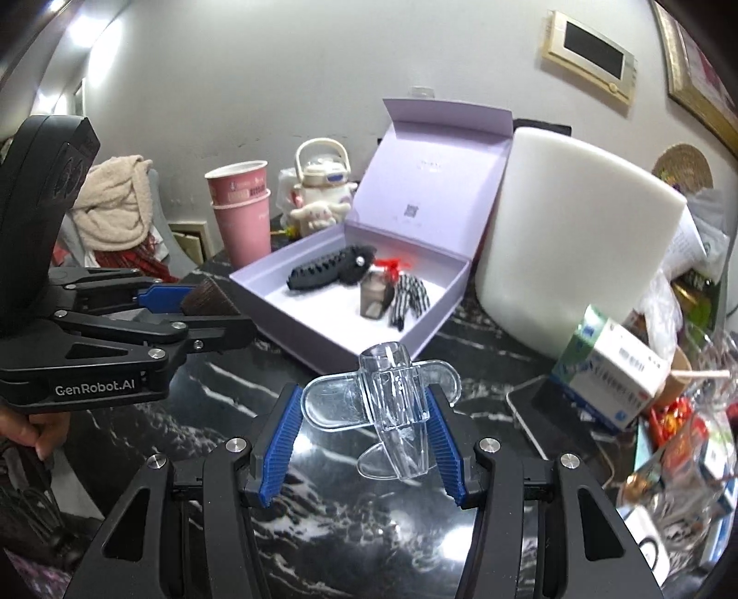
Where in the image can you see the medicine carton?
(609,369)

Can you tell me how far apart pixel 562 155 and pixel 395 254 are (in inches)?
11.02

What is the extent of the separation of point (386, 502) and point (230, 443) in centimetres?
16.0

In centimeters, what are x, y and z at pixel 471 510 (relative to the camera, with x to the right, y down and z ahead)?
(8.3, 15.2, 17.0)

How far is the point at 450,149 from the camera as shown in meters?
0.380

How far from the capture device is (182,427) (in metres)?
0.219

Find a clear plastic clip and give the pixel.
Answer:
[392,401]

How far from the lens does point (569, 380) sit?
243 mm

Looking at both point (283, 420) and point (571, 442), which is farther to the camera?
point (571, 442)

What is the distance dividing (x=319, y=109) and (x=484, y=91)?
40.0cm

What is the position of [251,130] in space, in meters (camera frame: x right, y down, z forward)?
(-0.330, -0.540, 0.656)

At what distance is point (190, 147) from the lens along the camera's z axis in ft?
2.452

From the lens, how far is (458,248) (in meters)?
0.363

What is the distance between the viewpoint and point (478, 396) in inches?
10.24

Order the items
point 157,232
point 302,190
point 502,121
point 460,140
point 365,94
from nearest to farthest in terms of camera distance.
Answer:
point 502,121 < point 460,140 < point 302,190 < point 365,94 < point 157,232

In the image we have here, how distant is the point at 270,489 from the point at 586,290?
31.4 cm

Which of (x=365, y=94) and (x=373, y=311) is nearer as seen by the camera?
(x=373, y=311)

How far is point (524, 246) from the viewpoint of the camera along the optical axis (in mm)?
287

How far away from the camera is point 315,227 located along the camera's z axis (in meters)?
0.447
